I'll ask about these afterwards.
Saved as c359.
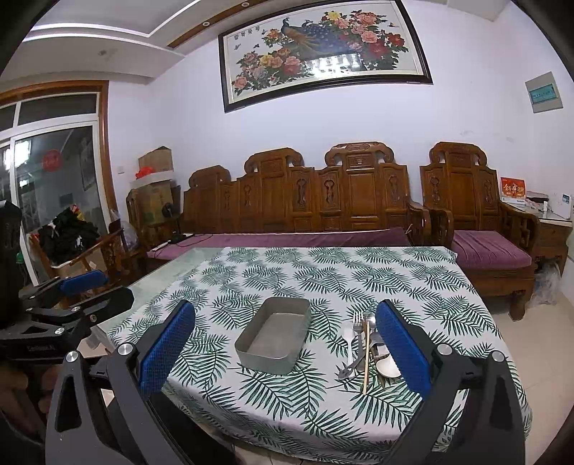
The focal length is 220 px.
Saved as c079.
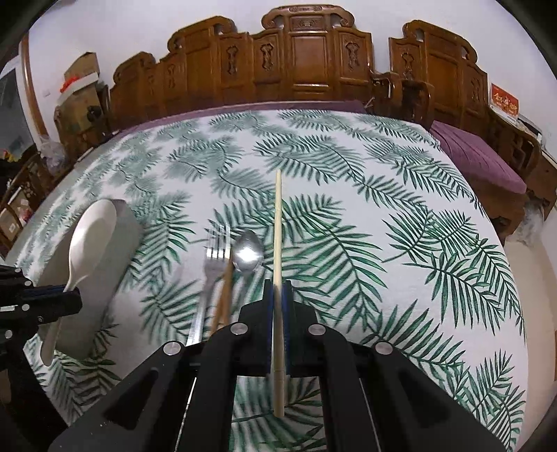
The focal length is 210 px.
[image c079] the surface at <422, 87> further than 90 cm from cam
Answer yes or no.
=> no
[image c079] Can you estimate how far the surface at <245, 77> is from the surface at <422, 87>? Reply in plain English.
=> distance from the surface at <422, 87> to the surface at <245, 77> is roughly 97.7 cm
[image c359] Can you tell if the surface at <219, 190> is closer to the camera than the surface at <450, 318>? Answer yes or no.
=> no
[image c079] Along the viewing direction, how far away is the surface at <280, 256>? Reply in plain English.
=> The surface at <280, 256> lies at roughly 14.1 cm from the camera.
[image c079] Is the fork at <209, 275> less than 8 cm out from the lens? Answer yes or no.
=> no
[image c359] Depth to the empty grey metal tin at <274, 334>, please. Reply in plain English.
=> The empty grey metal tin at <274, 334> lies at roughly 50.4 cm from the camera.
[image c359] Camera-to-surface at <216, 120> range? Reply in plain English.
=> The surface at <216, 120> has a depth from the camera of 183.0 cm.
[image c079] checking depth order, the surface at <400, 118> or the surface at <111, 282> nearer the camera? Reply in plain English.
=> In the depth comparison of the surface at <400, 118> and the surface at <111, 282>, the closer one is the surface at <111, 282>.
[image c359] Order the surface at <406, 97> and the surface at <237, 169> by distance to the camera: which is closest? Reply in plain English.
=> Of the surface at <406, 97> and the surface at <237, 169>, the one in front from the camera's view is the surface at <406, 97>.
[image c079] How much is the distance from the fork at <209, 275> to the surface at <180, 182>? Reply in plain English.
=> The fork at <209, 275> and the surface at <180, 182> sit about 20.7 cm from each other.
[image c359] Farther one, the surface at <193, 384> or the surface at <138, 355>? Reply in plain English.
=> Of the surface at <193, 384> and the surface at <138, 355>, the camera is farther from the surface at <193, 384>.
